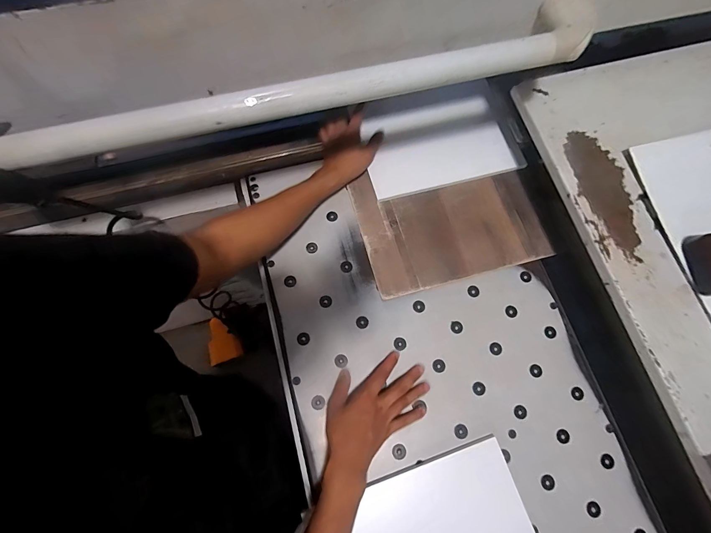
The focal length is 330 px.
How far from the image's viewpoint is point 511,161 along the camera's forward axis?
0.626m

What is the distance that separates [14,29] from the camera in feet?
1.002

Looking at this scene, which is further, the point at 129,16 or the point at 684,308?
the point at 684,308

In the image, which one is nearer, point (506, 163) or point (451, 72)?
point (451, 72)

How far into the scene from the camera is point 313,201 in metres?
0.555

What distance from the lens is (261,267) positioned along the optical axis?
58.6 centimetres

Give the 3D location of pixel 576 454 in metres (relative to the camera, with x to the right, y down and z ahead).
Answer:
(0.333, 0.285, 0.502)

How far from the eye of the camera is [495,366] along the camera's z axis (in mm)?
537

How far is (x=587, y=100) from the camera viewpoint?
539mm

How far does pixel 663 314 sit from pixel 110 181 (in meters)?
0.927

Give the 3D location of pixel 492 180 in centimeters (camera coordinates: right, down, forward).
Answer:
(25.6, -16.0, 62.1)

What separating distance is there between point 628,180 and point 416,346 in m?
0.408

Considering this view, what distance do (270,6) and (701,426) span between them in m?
0.697

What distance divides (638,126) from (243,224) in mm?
620

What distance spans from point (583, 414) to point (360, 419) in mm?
352

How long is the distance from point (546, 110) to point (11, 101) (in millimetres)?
708

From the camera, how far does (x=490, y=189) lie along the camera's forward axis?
0.618 meters

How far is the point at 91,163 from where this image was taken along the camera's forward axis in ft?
2.057

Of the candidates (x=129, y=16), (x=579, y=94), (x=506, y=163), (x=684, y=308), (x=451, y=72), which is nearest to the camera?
(x=129, y=16)

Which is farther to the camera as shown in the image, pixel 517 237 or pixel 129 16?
pixel 517 237

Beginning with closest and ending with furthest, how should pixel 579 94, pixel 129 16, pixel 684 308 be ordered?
1. pixel 129 16
2. pixel 684 308
3. pixel 579 94

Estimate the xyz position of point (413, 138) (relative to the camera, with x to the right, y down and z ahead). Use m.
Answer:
(0.111, -0.246, 0.640)

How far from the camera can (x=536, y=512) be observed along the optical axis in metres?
0.479
